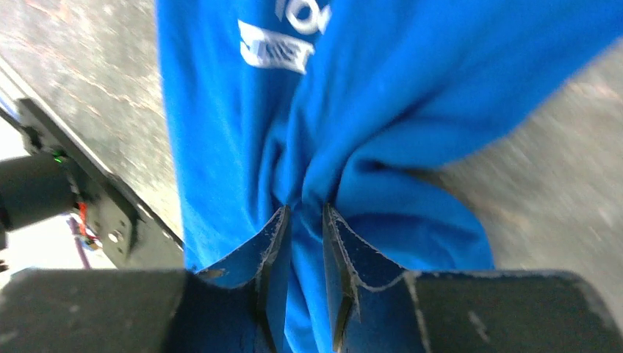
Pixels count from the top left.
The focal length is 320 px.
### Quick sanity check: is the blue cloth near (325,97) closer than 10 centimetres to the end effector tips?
Yes.

